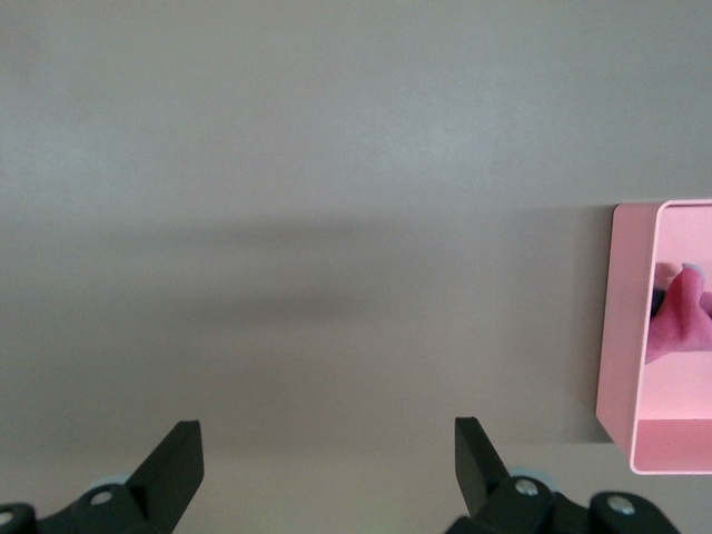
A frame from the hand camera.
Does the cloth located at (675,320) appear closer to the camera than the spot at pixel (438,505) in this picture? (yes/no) Yes.
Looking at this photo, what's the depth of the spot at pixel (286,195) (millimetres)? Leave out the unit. 548
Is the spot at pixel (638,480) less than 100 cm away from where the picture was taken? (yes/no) Yes.
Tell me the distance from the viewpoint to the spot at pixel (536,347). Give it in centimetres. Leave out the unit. 57.9
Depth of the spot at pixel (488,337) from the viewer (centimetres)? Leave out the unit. 57.8
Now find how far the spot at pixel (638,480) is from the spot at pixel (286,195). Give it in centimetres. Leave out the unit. 63.9
